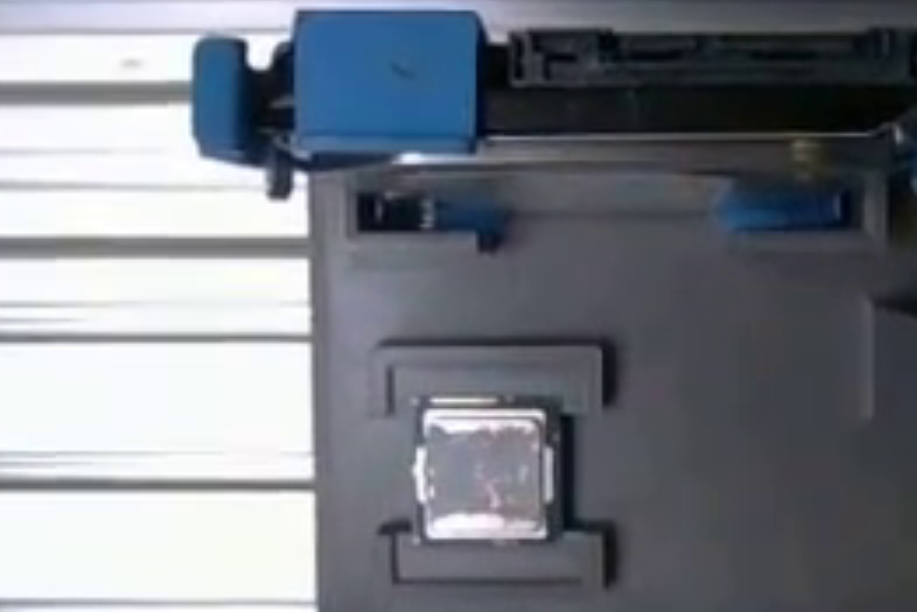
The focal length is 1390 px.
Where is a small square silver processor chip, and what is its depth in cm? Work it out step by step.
Location: (488, 477)
Edges: (414, 472), (554, 472)
Size in the image = 554 - 414 = 140 px
Real size: about 3.5 cm
Depth = focal length * real size / size in the image = 1390 * 3.5 / 140 = 34.8 cm
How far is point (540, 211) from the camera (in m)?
0.338
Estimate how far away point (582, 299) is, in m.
0.349
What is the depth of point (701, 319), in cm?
35.0
